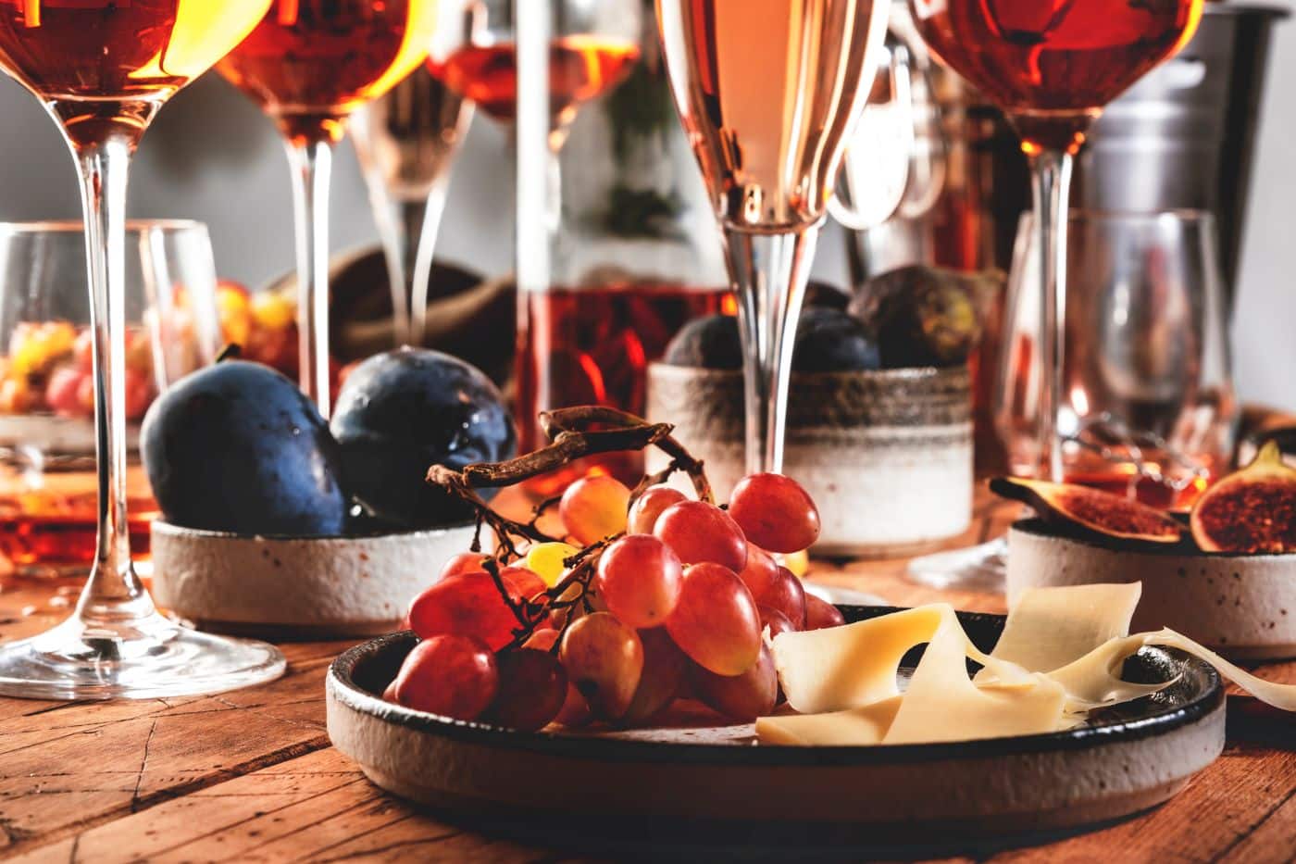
1. I want to know how far the small ceramic dish at [786, 775] is from the camera. Tell me briefly.
Somewhere near 502 mm.
2. distance camera point [861, 433]
Tell me briefly.
Close to 860 mm.
3. Which lies at a shorter distance from the camera: the bunch of red grapes at [621, 614] or the dark plum at [243, 455]? Tell me briefly.
The bunch of red grapes, I think.
